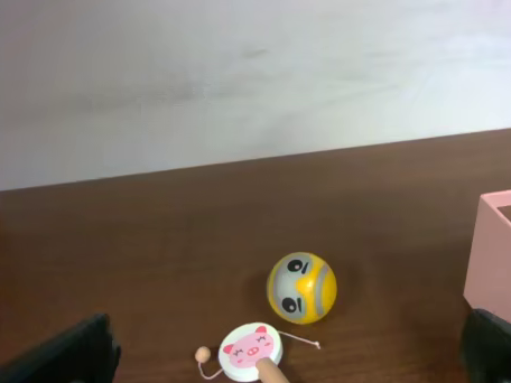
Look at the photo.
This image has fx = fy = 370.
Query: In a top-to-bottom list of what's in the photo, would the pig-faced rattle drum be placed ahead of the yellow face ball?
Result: No.
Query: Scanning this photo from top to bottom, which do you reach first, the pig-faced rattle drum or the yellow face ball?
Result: The yellow face ball.
